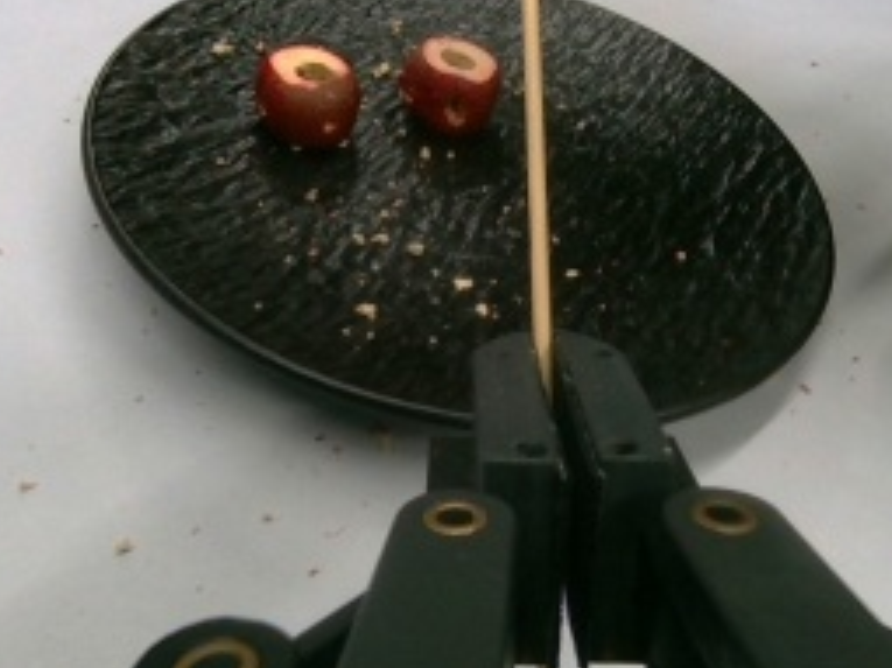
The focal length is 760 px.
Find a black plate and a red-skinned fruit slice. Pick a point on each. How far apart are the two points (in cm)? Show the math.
Black plate: pixel (285, 239), depth: about 18.8 cm
Red-skinned fruit slice: pixel (306, 78), depth: about 21.6 cm
Difference across the image: about 5.0 cm
Depth difference = 21.6 - 18.8 = 2.8 cm
Total distance = sqrt(difference across the image^2 + depth difference^2) = sqrt(5.0^2 + 2.8^2) = 5.7 cm
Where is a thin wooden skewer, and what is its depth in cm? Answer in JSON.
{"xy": [547, 354], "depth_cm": 10.4}
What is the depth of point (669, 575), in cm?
6.9
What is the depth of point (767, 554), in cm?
6.5
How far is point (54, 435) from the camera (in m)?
0.157
